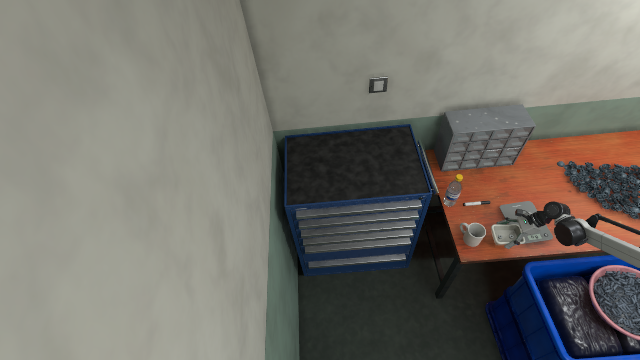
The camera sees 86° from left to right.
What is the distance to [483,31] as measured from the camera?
1.45m

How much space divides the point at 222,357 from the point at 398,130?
1.41 meters

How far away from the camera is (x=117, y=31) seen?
1.552 feet

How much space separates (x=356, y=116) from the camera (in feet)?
5.88

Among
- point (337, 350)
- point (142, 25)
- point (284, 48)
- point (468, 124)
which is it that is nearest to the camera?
point (142, 25)

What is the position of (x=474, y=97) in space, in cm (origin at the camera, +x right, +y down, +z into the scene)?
(78.2, -41.8, 173.8)

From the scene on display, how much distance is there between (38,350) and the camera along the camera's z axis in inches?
12.03

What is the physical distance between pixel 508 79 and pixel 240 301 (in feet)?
5.15

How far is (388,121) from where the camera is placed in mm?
1832

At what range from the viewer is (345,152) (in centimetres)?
176.7

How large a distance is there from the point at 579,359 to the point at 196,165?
5.481 feet

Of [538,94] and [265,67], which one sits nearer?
[265,67]

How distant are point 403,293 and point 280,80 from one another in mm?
1565

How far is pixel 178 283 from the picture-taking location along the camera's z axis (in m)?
0.59

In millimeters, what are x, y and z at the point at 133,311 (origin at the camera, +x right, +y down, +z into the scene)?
(-245, 173, 451)

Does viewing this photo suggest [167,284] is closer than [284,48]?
Yes

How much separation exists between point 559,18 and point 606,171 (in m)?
0.90

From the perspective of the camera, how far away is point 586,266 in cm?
168.9

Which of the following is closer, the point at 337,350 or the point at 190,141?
the point at 190,141

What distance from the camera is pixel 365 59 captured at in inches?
60.14

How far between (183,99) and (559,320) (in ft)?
6.12

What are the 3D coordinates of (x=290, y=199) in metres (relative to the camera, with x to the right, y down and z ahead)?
(-0.139, 0.092, 1.615)

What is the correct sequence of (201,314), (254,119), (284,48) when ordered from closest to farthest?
(201,314), (254,119), (284,48)
